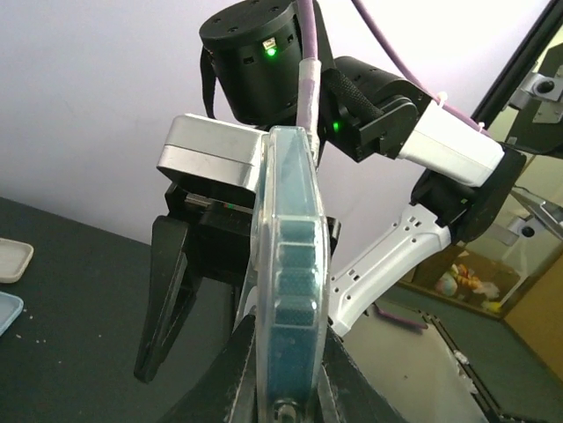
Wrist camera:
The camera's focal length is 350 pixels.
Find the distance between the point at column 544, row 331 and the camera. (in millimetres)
3056 mm
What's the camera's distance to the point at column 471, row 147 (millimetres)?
355 mm
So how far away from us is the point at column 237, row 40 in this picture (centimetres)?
18.6 cm
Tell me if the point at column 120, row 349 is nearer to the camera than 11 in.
Nope
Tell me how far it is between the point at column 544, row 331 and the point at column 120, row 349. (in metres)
3.756 m
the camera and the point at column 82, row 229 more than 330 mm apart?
Yep
